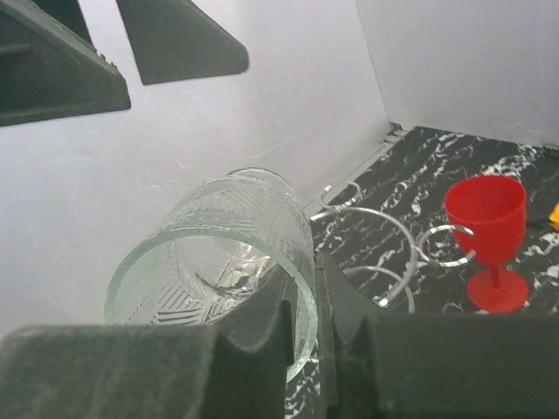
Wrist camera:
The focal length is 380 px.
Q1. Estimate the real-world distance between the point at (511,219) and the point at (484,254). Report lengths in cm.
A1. 5.7 centimeters

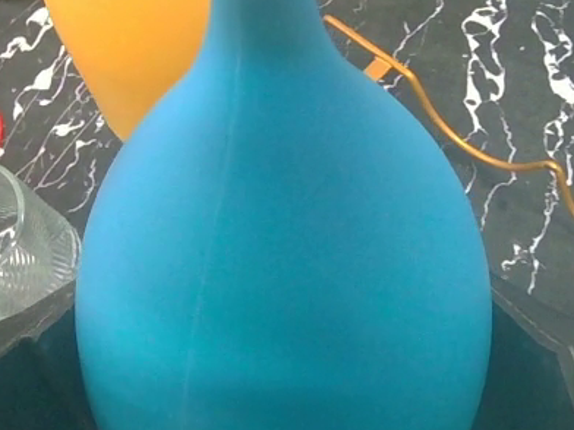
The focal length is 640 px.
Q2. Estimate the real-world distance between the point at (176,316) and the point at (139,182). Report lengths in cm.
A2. 1.8 centimeters

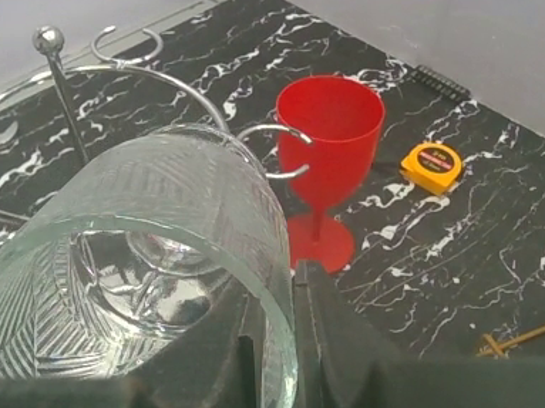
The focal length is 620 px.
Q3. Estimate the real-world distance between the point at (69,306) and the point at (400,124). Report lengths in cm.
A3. 60.8 centimeters

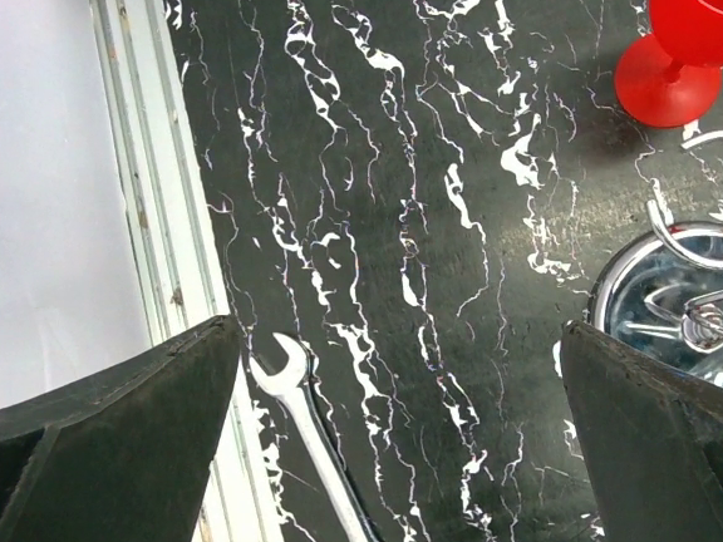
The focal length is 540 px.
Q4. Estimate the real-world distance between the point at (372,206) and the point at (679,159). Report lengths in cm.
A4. 23.3 centimeters

